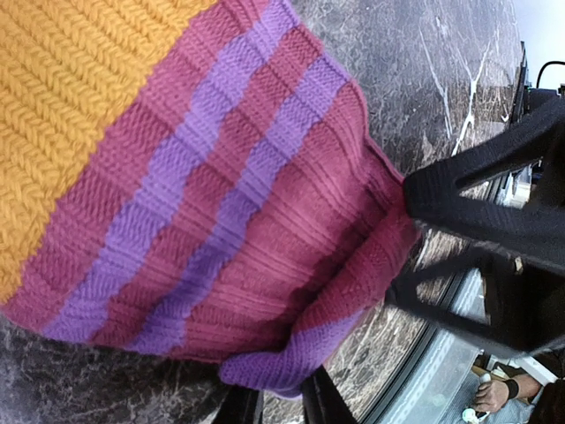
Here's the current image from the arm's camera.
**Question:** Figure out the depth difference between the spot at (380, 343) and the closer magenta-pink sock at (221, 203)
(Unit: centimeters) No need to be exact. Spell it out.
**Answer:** nine centimetres

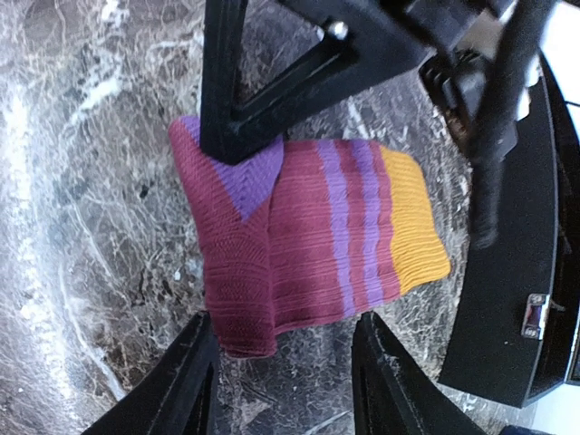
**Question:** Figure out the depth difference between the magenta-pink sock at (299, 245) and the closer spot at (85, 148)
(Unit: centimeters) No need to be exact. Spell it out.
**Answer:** three centimetres

